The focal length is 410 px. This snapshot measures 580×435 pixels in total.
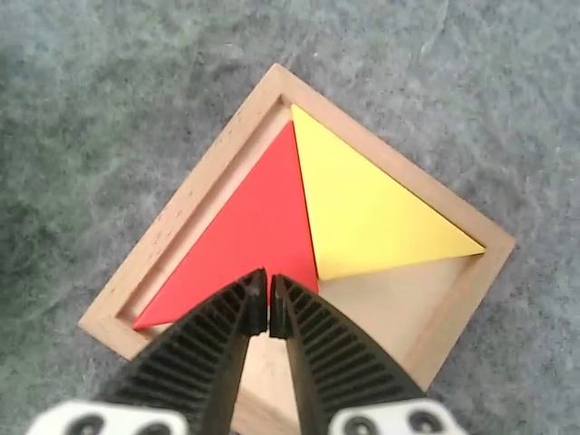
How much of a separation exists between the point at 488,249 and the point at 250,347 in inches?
4.02

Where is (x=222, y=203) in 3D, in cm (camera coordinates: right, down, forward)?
(-2.5, -0.4, 16.0)

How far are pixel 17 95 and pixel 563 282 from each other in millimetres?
235

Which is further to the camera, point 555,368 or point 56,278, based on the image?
point 555,368

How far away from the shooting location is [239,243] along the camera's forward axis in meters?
0.153

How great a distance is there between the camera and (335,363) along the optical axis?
90 mm

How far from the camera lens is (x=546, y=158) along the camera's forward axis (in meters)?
0.179

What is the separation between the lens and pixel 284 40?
17.1 centimetres

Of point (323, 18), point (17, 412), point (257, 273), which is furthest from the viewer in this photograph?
point (323, 18)

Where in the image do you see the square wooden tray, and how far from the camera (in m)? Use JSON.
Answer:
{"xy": [178, 220], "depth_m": 0.154}

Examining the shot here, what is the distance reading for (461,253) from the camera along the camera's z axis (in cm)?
16.4

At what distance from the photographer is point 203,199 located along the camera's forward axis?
0.157 m

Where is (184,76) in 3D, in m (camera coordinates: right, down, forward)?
(-0.041, -0.055, 0.165)

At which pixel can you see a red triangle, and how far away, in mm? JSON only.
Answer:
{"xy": [246, 246], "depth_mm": 153}

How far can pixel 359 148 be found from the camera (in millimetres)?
163

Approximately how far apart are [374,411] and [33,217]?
0.140m

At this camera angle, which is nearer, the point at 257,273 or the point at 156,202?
the point at 257,273

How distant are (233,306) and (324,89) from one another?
0.101m

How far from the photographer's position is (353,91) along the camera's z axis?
17.2 centimetres

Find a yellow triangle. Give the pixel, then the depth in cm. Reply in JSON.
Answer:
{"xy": [362, 213], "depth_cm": 15.9}
